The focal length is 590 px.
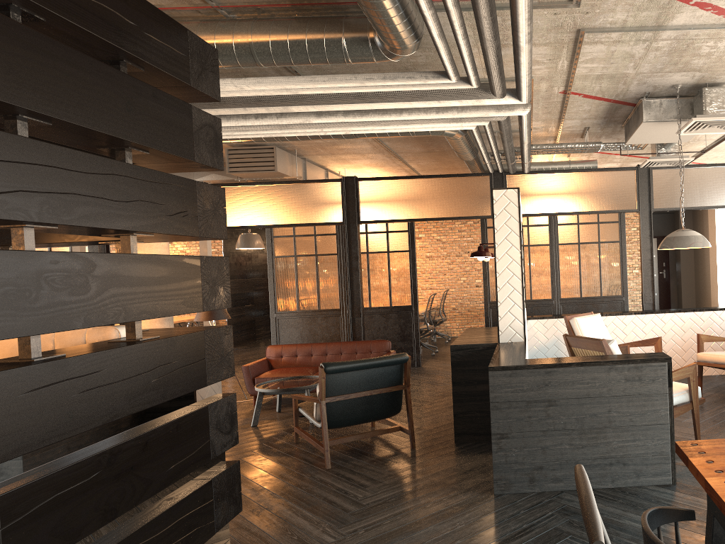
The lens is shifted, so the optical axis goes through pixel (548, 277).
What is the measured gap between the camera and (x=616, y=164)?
9.97 meters

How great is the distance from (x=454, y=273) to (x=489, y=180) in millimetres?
5064

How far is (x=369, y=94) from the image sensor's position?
4.26m

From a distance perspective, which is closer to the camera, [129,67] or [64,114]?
[64,114]

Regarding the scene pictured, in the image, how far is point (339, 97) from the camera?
4.25 metres

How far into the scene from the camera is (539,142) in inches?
311

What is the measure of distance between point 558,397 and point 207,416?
6.45 ft

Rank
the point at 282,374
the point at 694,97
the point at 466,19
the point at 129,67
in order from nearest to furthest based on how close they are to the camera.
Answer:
the point at 129,67 < the point at 466,19 < the point at 694,97 < the point at 282,374

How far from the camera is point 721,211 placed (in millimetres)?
11630

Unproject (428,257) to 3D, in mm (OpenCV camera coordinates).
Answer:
(-2590, -439, 12644)

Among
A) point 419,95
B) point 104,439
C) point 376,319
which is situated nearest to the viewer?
point 104,439

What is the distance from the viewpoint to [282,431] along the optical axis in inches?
220

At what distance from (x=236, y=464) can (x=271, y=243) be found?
6.24m

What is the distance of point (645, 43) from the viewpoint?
446 centimetres

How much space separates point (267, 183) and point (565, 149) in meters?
3.96

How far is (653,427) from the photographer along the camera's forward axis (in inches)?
150

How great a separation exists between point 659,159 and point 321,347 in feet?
15.7

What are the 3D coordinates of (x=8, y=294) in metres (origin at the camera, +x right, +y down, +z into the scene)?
(-1.75, 0.05, 1.91)

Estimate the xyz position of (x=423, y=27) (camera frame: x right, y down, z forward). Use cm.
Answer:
(-73, -144, 340)

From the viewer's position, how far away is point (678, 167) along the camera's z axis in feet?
26.1

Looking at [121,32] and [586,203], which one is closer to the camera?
[121,32]

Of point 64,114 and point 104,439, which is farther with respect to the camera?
point 104,439

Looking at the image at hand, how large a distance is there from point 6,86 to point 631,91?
4.73 meters
